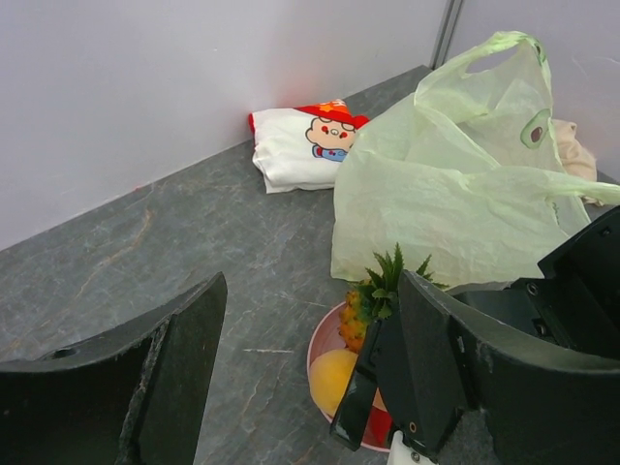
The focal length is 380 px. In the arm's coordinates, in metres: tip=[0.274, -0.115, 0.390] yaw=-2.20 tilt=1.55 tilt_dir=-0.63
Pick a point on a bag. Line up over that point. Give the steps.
Bag: at (455, 176)
Where the gripper would land: (315, 450)
Offset right in the image: about 0.164 m
Offset up in the image: about 0.248 m
Image right, in the arm's axes = (cos(yaw), sin(yaw)) = (cos(-2.20), sin(-2.20)) = (-0.589, -0.808)
Image up, in the arm's axes = (-sin(yaw), cos(yaw)) = (0.808, -0.589)
Move = offset right * image right + offset up * image up = 0.164 * (-0.589, -0.808) + 0.248 * (0.808, -0.589) = (0.104, -0.279) m
Target = tip + move = (0.274, -0.115) + (0.104, -0.279) = (0.378, -0.394) m
Length of the move = sqrt(0.104^2 + (-0.279)^2) = 0.298 m
Already lined up (within 0.02 m)? 0.298 >= 0.02, so no
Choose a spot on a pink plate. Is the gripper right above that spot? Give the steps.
Pink plate: at (325, 339)
Where the gripper would land: (315, 450)
Offset right in the image: about 0.014 m
Offset up in the image: about 0.127 m
Image right, in the arm's axes = (cos(yaw), sin(yaw)) = (cos(-2.20), sin(-2.20)) = (-0.589, -0.808)
Image up, in the arm's axes = (-sin(yaw), cos(yaw)) = (0.808, -0.589)
Move = offset right * image right + offset up * image up = 0.014 * (-0.589, -0.808) + 0.127 * (0.808, -0.589) = (0.094, -0.086) m
Target = tip + move = (0.274, -0.115) + (0.094, -0.086) = (0.368, -0.201) m
Length of the move = sqrt(0.094^2 + (-0.086)^2) = 0.127 m
Lined up (within 0.02 m)? 0.127 >= 0.02, so no
